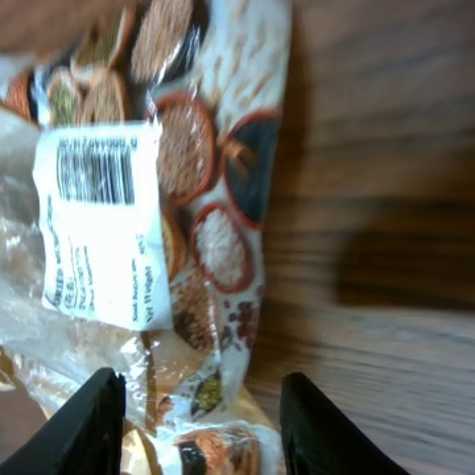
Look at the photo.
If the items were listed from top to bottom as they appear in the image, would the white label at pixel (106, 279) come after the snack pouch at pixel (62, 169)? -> yes
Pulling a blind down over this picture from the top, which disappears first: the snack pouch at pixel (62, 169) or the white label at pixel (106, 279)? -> the snack pouch
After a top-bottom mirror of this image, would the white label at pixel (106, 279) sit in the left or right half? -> left
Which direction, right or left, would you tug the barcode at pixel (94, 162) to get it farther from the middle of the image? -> left
